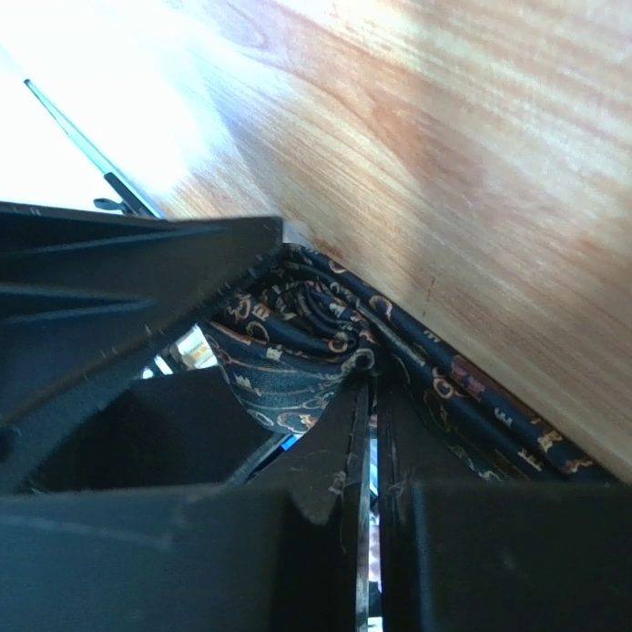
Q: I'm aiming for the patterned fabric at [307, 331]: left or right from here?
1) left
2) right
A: 1
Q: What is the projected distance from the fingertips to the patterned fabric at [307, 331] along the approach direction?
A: 13 mm
